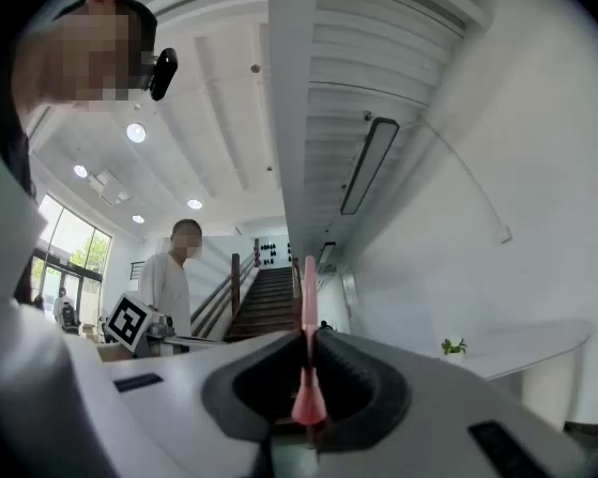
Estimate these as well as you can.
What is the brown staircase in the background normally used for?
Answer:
It is used for walking up or down between floors.
Tell me the distance between the spot at (x=363, y=268) and the thin pink stick seen at (x=308, y=298). (Unit: m) Round it.
Answer:
3.3
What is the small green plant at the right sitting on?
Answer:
A white table or counter
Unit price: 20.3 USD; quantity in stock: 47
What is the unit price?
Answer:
20.3 USD
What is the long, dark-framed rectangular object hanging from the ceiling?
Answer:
It is a ceiling light fixture.
